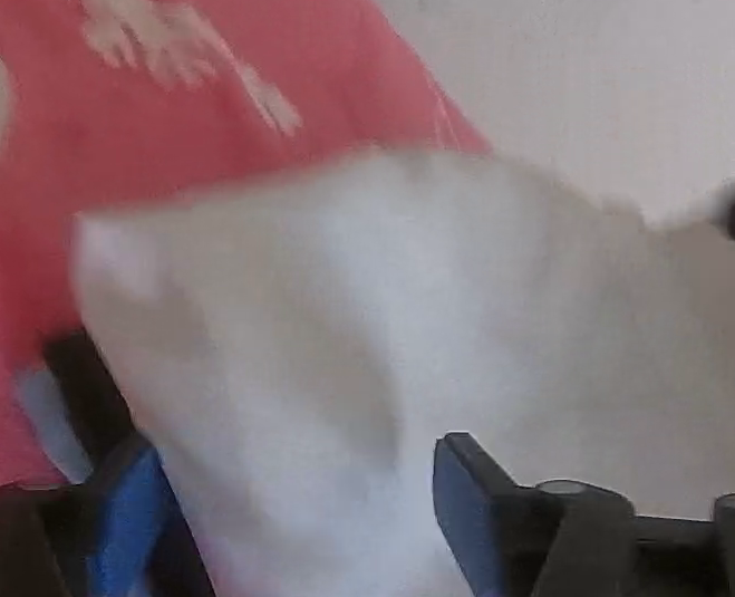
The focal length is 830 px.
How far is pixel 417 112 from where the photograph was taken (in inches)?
14.81

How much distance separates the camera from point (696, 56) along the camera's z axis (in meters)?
0.947

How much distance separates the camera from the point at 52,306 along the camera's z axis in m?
0.209

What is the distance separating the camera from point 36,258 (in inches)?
8.41

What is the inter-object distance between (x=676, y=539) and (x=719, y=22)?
976 millimetres

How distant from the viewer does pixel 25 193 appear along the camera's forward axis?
223 millimetres

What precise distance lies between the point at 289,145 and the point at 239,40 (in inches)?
2.28

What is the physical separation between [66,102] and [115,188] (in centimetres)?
3.7

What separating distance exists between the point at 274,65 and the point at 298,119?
31 mm

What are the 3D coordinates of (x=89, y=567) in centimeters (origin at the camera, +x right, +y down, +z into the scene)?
(-3.5, 3.5, 10.0)

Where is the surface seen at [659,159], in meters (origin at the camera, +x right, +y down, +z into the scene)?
(0.375, -0.174, 1.017)

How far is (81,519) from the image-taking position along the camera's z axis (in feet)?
0.335

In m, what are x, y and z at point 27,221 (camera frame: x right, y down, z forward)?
(-0.094, -0.021, 0.218)

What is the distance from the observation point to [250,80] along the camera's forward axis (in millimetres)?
307

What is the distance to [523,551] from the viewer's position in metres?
0.109

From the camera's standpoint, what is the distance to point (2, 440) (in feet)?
0.599
